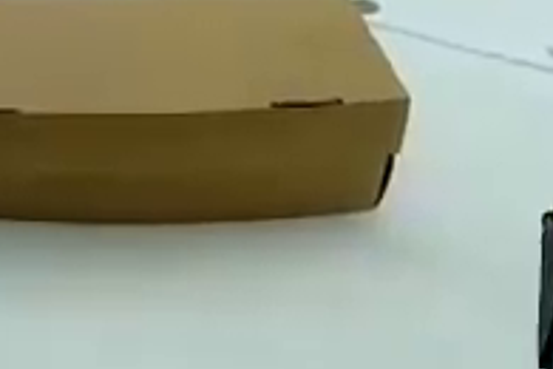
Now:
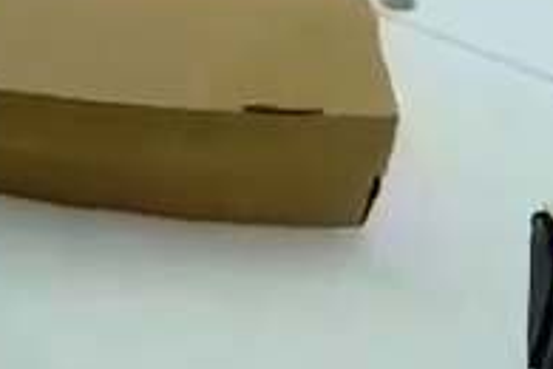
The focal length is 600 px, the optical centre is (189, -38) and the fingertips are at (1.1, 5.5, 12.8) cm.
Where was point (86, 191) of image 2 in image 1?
[100, 207]
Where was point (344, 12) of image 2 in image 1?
[332, 14]
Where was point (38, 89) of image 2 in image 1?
[63, 109]
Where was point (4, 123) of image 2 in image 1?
[30, 147]
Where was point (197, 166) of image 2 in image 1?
[212, 168]
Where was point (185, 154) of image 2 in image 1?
[202, 158]
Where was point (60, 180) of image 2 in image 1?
[76, 199]
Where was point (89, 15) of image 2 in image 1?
[96, 36]
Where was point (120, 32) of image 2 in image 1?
[131, 49]
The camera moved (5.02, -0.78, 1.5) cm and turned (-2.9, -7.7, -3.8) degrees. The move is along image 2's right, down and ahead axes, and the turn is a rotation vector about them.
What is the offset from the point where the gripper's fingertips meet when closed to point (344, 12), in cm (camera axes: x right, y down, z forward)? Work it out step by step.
Same point in image 1: (332, 14)
Lens distortion: small
With the camera's turn undone = (332, 14) rotated by (2.9, 7.7, 3.8) degrees = (417, -3)
Parallax in x = 417 − 344 = 73 px
Pixels from centre = 417 − 189 = 228 px
Depth = (focal length × move right − pixels from centre × move ahead) / parallax = (600 × 5.02 − 228 × 1.5) / 73 = (3012 − 342) / 73 = 2670 / 73 = 36.6 cm
Right of the camera ≈ 9.7 cm
Down from the camera ≈ 3.2 cm
Offset = (right, down, depth) − fingertips = (9.7, 3.2, 36.6) − (1.1, 5.5, 12.8) = (8.6, -2.3, 23.8) cm
Would closing now pinch that exact spot? no
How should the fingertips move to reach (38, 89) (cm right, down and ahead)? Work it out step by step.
Same point in image 1: (63, 109)
Lens distortion: small
With the camera's turn undone = (63, 109) rotated by (2.9, 7.7, 3.8) degrees = (138, 69)
Parallax in x = 138 − 38 = 100 px
Pixels from centre = 138 − 189 = -51 px
Depth = (focal length × move right − pixels from centre × move ahead) / parallax = (600 × 5.02 − (-51) × 1.5) / 100 = (3012 − (-76.5)) / 100 = 3088.5 / 100 = 30.9 cm
Right of the camera ≈ -8.1 cm
Down from the camera ≈ 6.8 cm
Offset = (right, down, depth) − fingertips = (-8.1, 6.8, 30.9) − (1.1, 5.5, 12.8) = (-9.2, 1.3, 18.1) cm
Would closing now pinch that exact spot? no
